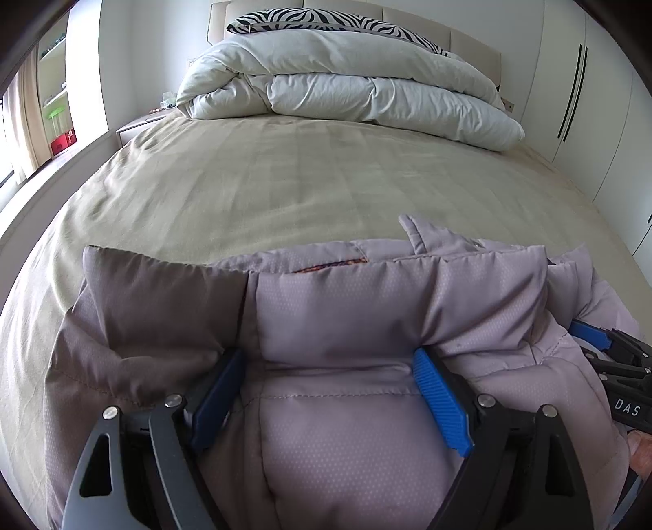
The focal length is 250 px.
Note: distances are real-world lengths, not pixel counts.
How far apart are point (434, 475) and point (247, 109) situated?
665 millimetres

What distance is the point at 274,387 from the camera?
0.347ft

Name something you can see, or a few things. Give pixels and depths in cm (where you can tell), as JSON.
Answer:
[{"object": "zebra-print pillow", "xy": [326, 20]}, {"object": "bed", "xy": [265, 179], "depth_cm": 25.8}, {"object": "folded duvet", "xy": [346, 82], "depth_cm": 42.6}, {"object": "padded jacket", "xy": [346, 326], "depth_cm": 10.2}, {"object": "wardrobe", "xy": [590, 102]}]

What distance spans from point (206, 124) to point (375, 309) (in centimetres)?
55.8

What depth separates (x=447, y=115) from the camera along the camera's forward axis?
17.97 inches

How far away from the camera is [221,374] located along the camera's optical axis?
86 mm

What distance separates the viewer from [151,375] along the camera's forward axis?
3.24 inches

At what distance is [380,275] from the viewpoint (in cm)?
10.3

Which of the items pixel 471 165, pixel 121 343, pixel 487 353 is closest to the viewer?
pixel 121 343

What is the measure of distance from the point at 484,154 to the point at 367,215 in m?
0.513

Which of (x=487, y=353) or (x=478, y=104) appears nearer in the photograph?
(x=487, y=353)

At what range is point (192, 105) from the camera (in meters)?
0.426

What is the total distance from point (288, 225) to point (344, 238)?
4.9cm

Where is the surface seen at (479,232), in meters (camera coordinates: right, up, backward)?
(0.173, 0.055, -0.239)

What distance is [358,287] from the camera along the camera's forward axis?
10.2 centimetres

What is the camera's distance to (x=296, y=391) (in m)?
0.104

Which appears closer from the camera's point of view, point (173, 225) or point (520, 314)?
point (520, 314)

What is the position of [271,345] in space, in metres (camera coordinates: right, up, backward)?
(-0.025, -0.029, -0.108)
